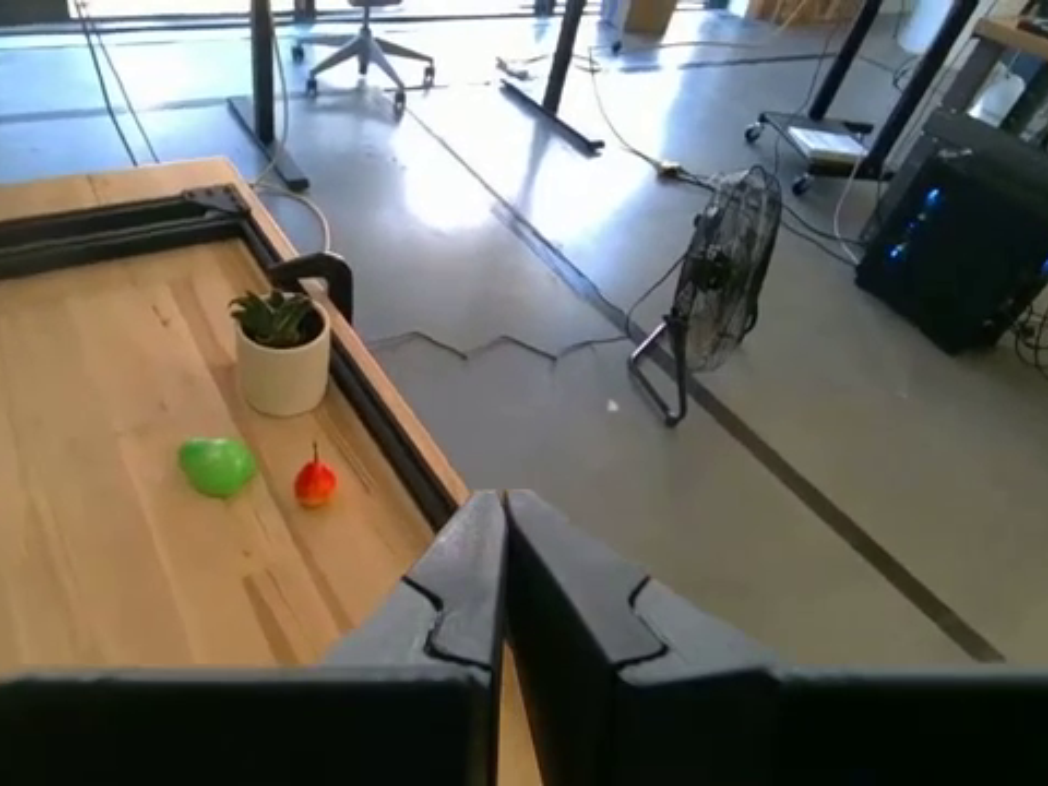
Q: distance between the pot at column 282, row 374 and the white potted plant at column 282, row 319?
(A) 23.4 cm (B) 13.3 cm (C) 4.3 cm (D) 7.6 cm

(C)

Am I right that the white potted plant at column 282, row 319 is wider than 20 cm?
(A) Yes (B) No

(B)

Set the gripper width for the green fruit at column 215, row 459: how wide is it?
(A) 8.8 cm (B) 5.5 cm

(B)

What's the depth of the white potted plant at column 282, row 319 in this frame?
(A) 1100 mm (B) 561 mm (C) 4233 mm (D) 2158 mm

(B)

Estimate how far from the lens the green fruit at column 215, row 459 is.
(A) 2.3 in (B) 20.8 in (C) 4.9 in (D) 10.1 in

(B)

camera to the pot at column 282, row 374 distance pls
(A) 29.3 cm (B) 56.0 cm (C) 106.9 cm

(B)

